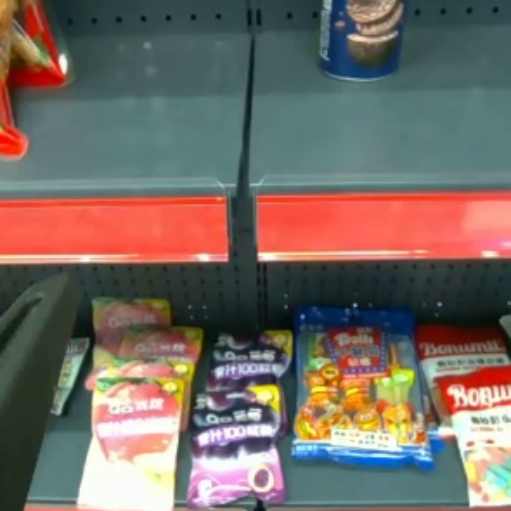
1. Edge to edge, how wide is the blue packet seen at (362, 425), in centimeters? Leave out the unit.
14.5
